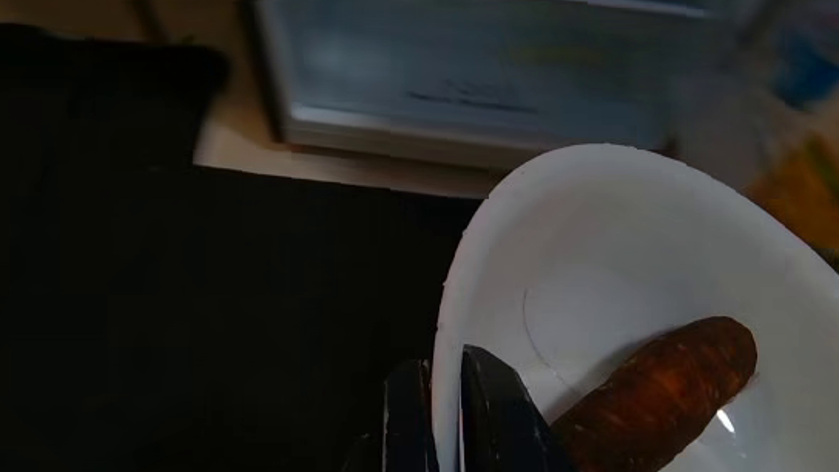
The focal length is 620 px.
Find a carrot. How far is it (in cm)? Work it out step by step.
Pixel: (653, 397)
Edge pixels: (626, 360), (694, 440)
Size in pixels = √((694 − 626)² + (440 − 360)²) = 105 px
Actual size ≈ 2.4 cm
Depth = focal length × actual size / size in pixels = 620 × 2.4 / 105 = 14.2 cm
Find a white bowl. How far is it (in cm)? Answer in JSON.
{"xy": [622, 258], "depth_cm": 15.8}
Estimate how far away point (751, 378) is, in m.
0.168
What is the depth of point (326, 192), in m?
0.827
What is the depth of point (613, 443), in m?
0.127
